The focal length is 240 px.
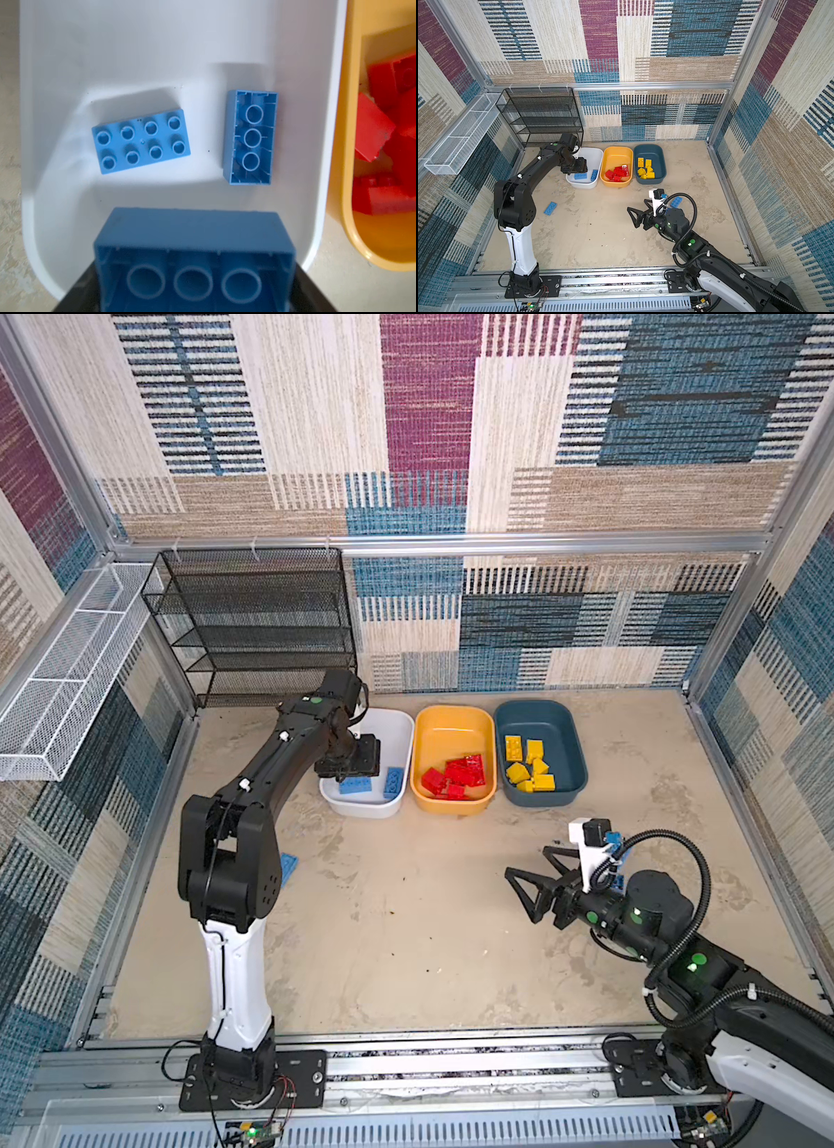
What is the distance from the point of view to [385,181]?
19.9 centimetres

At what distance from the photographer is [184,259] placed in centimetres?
8.1

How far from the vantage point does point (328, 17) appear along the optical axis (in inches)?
5.18

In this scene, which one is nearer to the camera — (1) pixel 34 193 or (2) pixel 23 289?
(1) pixel 34 193

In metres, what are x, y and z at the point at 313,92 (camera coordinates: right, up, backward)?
(0.063, 0.037, -0.146)

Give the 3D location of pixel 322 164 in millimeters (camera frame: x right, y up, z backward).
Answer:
(64, -3, -144)

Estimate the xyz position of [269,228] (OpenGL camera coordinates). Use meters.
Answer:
(0.020, -0.022, -0.087)

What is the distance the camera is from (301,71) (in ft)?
0.506

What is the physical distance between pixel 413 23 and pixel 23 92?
29.0 cm

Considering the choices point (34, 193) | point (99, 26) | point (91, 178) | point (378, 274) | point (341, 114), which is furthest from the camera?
point (378, 274)

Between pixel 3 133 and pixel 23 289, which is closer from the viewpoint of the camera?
pixel 3 133

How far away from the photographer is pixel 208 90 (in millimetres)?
185

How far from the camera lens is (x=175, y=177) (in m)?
0.195

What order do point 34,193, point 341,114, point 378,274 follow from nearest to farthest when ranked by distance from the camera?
point 34,193, point 341,114, point 378,274

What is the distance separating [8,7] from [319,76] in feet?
0.694

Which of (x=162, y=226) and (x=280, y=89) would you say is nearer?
(x=162, y=226)

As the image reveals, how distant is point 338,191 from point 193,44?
0.134 meters

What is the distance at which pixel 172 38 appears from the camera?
17.2 centimetres

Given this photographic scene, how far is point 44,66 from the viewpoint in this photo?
0.115m

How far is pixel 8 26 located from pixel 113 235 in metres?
0.170

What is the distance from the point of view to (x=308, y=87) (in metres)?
0.149

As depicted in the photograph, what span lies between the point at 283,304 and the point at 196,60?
0.150 metres

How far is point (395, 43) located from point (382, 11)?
2.7 cm
